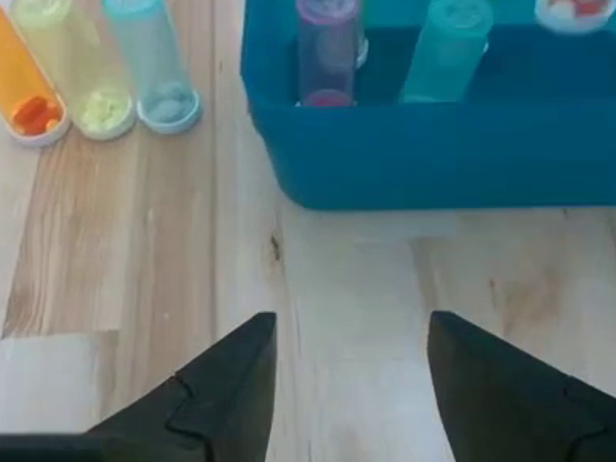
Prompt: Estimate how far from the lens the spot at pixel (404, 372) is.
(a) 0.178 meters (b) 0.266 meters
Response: (a) 0.178 meters

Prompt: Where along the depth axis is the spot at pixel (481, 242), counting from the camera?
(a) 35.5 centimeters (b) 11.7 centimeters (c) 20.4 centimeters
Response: (c) 20.4 centimeters

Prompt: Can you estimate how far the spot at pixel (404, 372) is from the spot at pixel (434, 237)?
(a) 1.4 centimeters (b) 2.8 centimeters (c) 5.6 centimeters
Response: (c) 5.6 centimeters

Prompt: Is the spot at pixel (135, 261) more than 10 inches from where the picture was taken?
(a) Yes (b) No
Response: (b) No

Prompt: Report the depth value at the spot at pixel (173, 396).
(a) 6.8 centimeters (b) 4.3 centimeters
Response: (a) 6.8 centimeters

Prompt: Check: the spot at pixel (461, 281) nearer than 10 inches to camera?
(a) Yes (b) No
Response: (a) Yes

